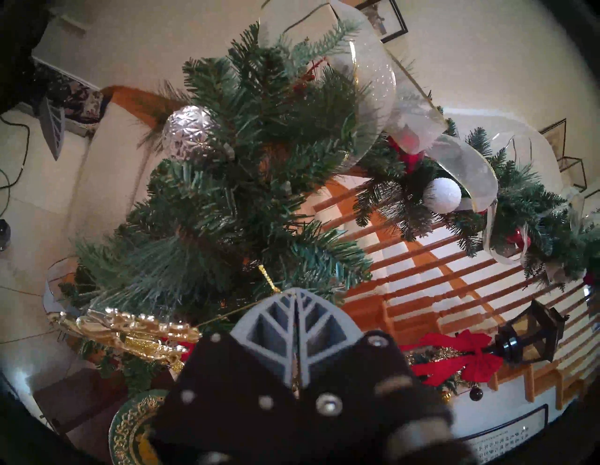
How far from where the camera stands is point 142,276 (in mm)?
206

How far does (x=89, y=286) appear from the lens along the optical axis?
1.260 ft

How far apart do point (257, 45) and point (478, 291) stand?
3.743 ft

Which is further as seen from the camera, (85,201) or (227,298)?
(85,201)

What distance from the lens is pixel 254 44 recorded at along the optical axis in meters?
0.253

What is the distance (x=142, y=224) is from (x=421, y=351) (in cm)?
98.8

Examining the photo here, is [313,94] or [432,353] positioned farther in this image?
[432,353]

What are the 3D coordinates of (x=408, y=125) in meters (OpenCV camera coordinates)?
(0.141, -0.132, 0.270)

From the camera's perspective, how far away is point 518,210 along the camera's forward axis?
1.493 feet

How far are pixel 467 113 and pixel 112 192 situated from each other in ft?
7.473

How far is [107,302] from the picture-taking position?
0.195 meters

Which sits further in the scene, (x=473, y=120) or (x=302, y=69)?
(x=473, y=120)

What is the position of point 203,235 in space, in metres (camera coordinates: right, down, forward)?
(-0.085, 0.005, 0.206)

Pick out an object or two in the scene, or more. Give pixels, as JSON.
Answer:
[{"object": "gold reindeer", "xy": [130, 328]}]

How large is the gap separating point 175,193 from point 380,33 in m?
1.651

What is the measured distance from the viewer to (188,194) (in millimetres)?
177

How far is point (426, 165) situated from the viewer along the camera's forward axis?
1.296 ft

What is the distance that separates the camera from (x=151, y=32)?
95.5 centimetres
